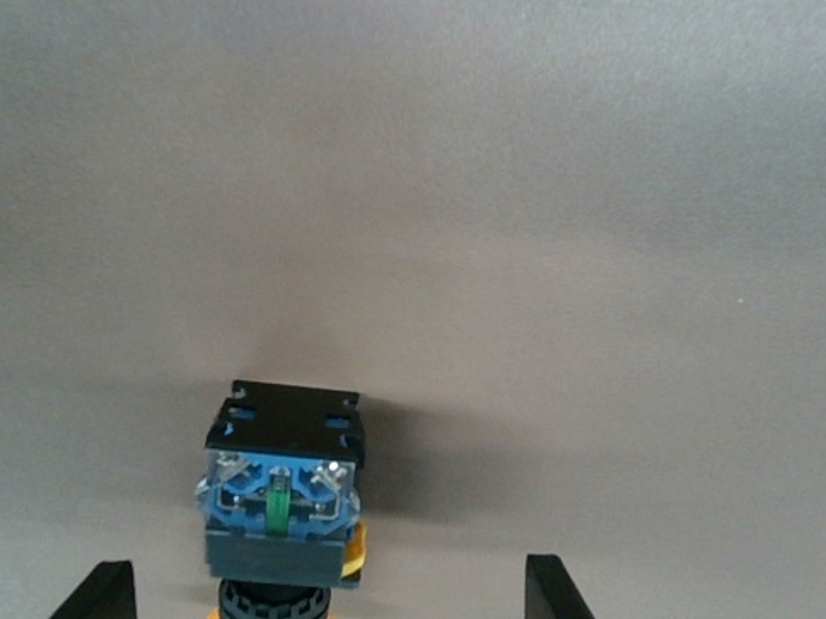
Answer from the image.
(1) How far is it from the fingertips to the orange-capped button seen at (277, 556)? Answer in cm. Return JSON.
Solution: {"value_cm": 1.8}
